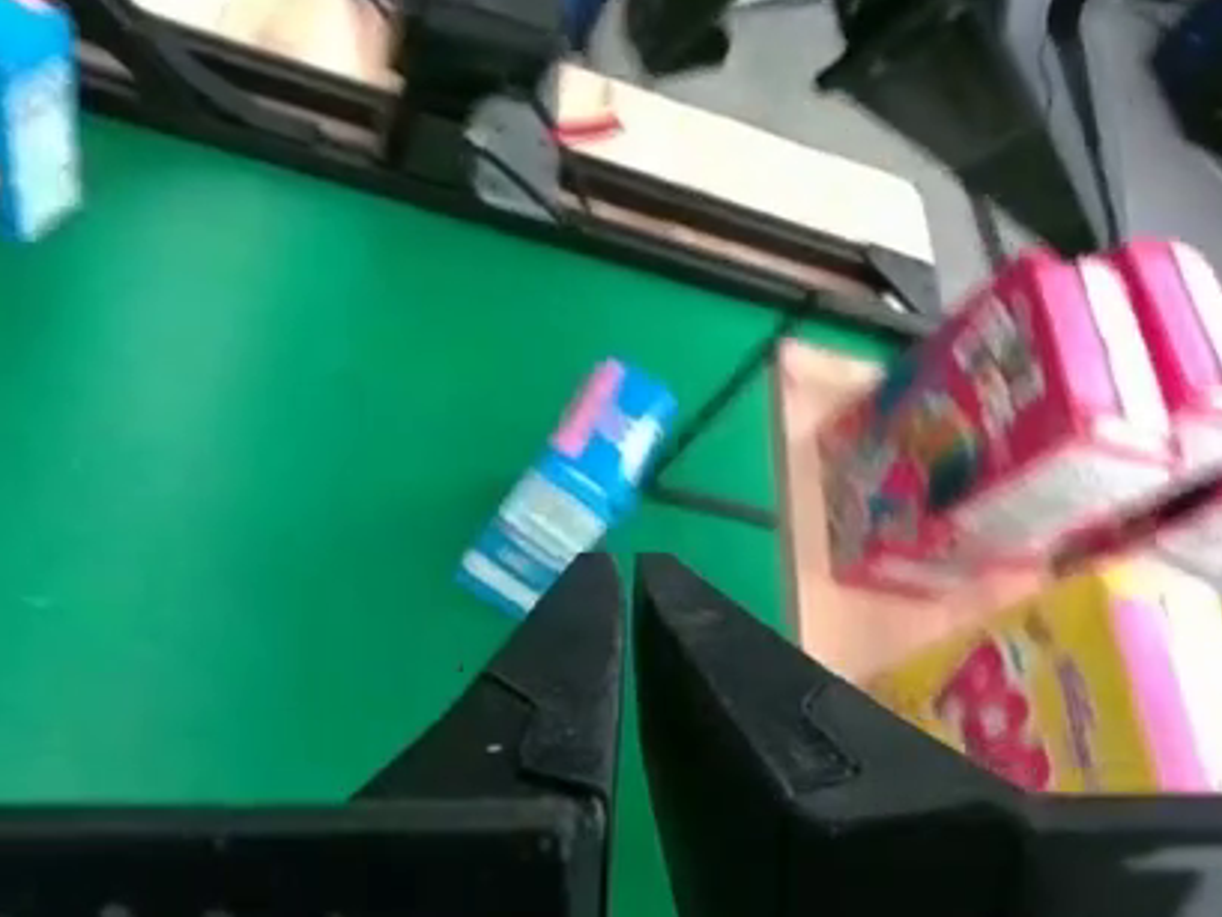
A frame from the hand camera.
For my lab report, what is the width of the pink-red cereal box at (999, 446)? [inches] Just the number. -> 3.4
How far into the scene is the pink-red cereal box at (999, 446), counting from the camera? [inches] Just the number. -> 11.9
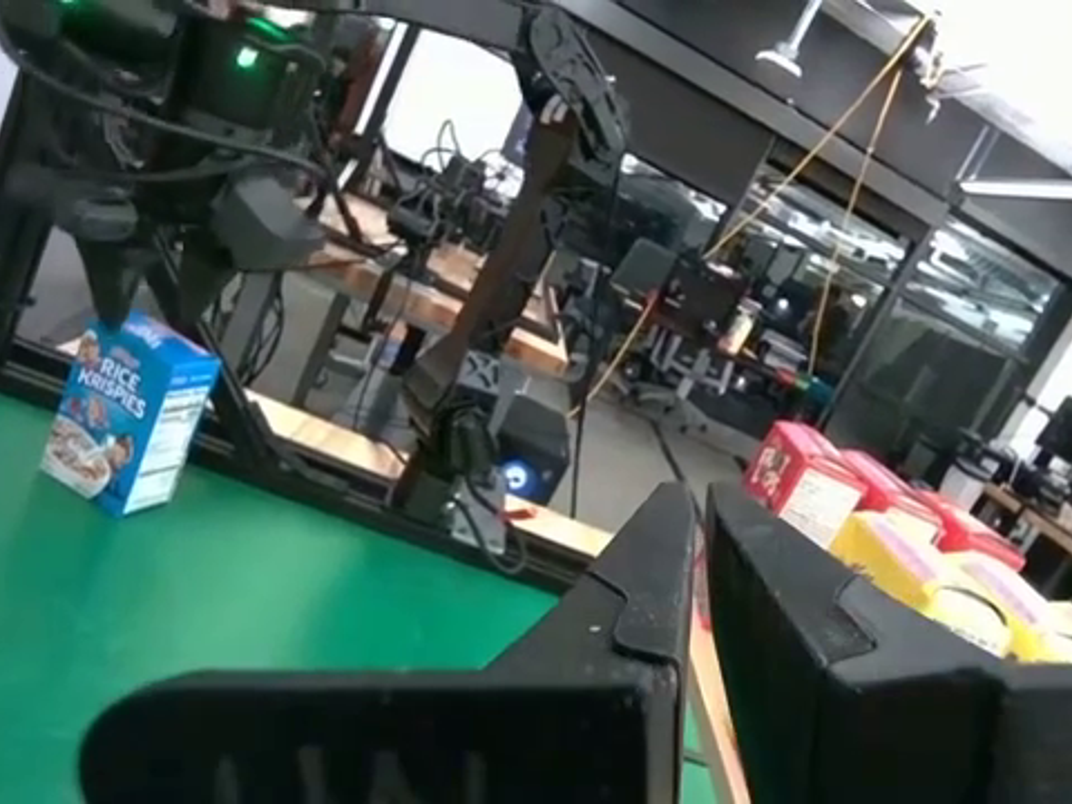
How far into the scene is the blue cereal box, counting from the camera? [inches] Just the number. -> 18.7
